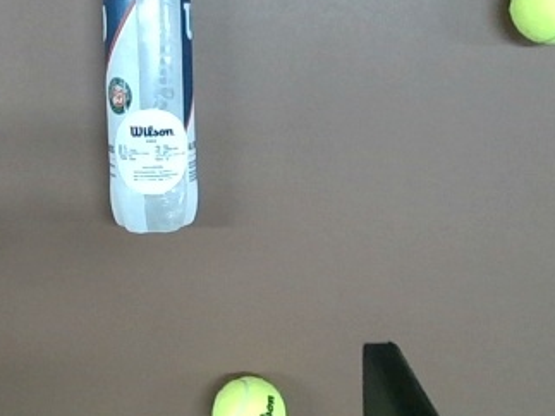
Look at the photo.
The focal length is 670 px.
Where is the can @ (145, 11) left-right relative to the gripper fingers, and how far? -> 3.8 cm to the left
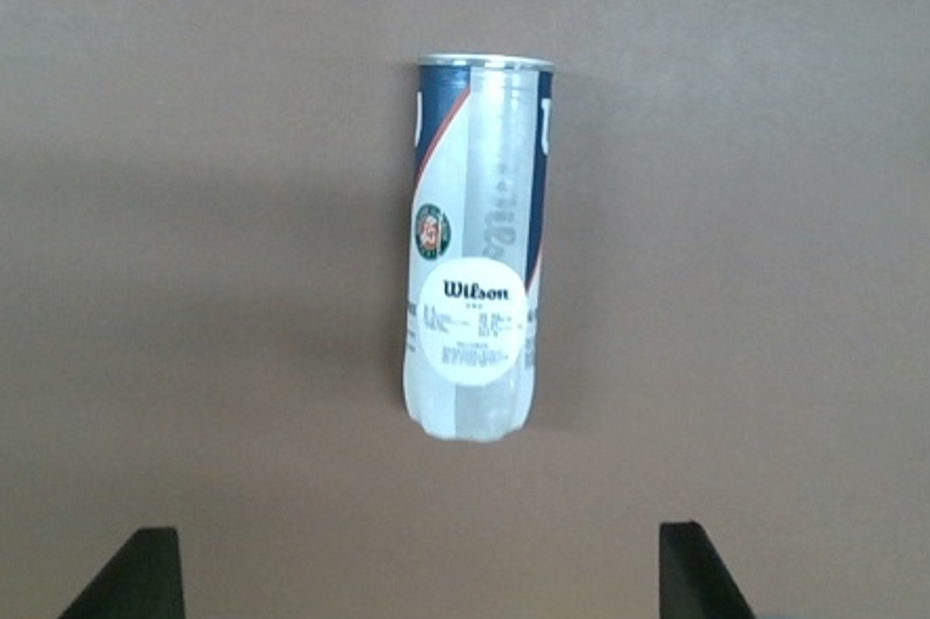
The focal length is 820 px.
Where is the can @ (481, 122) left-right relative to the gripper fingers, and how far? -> 1.7 cm to the right
